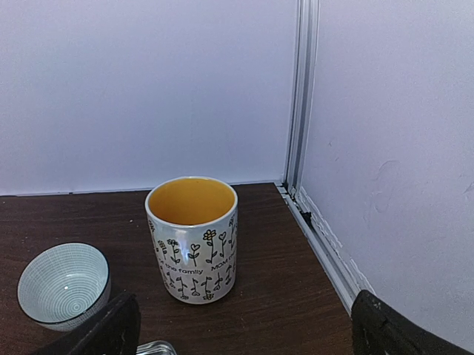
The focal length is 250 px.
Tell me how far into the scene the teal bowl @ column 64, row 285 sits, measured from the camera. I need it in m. The depth is 0.226 metres.
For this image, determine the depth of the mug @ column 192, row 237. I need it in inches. 7.9 inches.
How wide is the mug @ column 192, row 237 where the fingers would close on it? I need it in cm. That'd be about 8.1 centimetres.
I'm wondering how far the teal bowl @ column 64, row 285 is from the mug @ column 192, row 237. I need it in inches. The distance is about 7.4 inches.
